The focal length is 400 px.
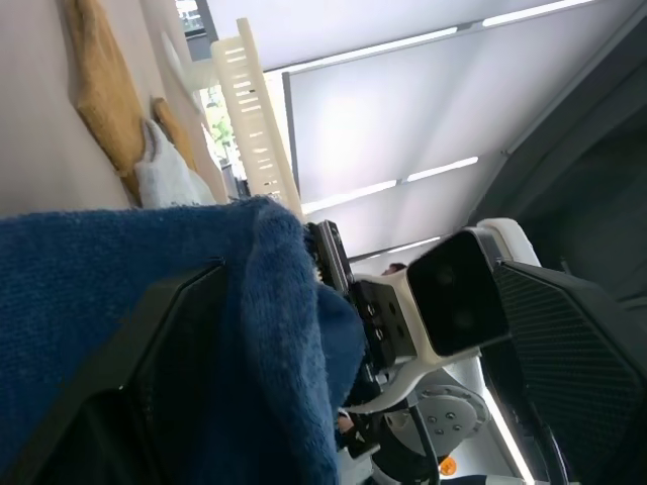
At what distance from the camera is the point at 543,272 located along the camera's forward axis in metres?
0.087

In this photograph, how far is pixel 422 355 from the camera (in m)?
0.170

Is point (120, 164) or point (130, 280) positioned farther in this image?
point (120, 164)

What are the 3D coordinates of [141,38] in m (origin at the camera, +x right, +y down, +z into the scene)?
(-0.178, -0.201, 0.378)

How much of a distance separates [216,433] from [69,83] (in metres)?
0.176

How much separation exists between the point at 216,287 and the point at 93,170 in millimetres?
125

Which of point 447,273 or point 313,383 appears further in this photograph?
point 447,273

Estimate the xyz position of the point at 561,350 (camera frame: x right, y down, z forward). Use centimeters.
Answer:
(4.5, 2.0, 7.4)

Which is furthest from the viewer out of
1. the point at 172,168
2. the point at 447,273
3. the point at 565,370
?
the point at 172,168

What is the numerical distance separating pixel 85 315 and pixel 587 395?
0.102 m

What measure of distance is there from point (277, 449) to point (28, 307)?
0.195 feet

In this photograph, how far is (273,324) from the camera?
0.088 m

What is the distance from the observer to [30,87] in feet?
0.474

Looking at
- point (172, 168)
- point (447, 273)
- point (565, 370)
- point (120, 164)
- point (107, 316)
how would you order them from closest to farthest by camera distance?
point (565, 370), point (107, 316), point (447, 273), point (120, 164), point (172, 168)

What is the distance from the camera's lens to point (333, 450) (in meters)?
0.082

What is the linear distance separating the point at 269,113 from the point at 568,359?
0.411m

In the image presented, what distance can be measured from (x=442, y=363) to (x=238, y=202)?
11.3cm

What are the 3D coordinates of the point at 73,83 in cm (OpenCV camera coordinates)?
(-11.7, -7.6, 18.1)

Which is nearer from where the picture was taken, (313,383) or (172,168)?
(313,383)

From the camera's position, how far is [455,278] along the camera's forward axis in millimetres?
157

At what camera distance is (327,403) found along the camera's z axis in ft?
0.285

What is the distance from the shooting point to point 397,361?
0.522 ft

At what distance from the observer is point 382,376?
0.531 ft
